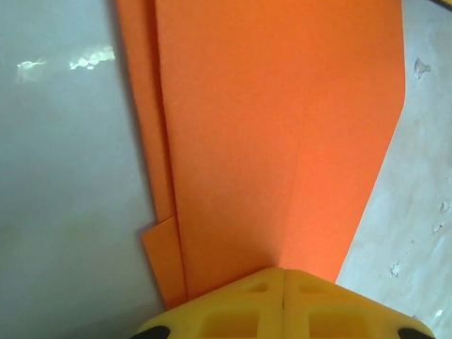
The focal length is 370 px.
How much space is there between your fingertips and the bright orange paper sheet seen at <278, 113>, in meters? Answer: 0.044
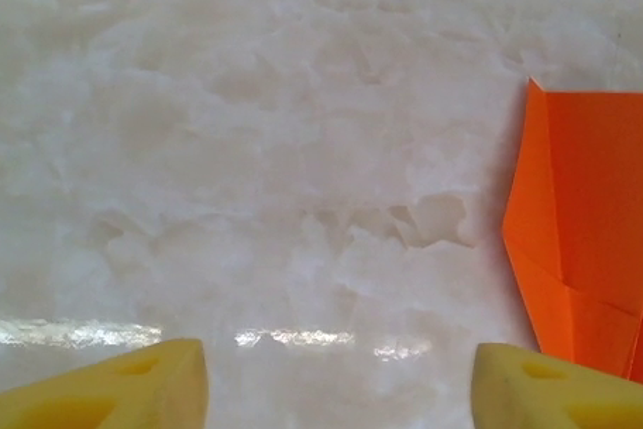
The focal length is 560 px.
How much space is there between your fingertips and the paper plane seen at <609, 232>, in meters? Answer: 0.213
